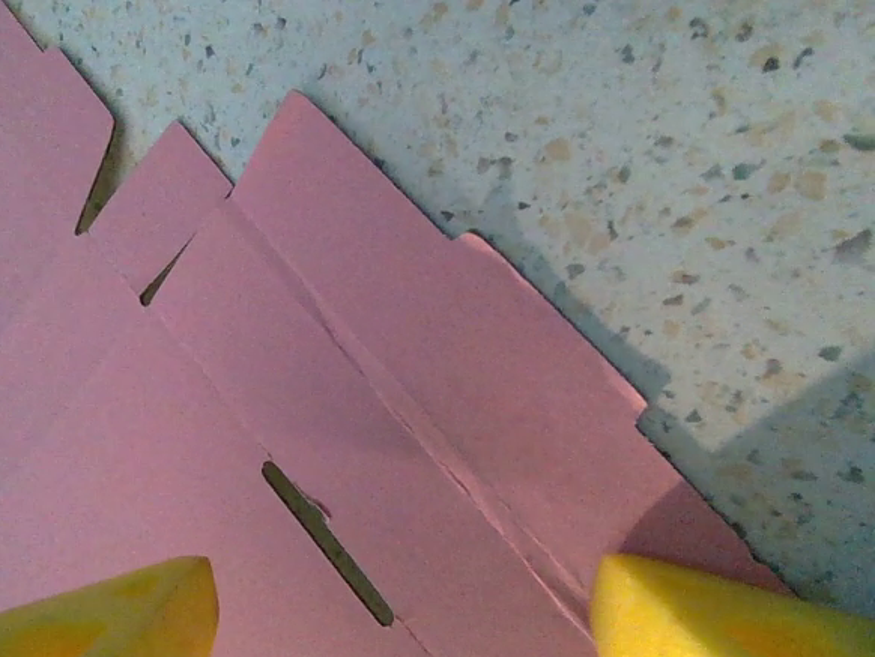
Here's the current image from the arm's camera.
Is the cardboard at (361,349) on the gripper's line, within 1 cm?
Nope

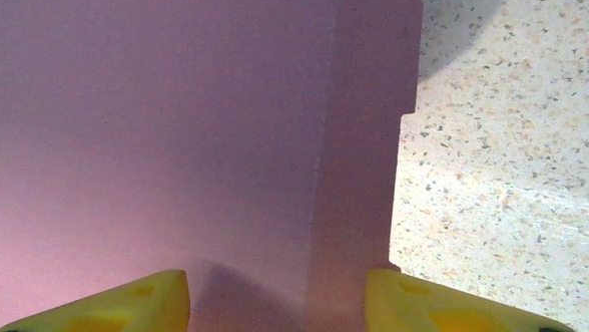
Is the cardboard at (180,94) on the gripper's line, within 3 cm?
Nope

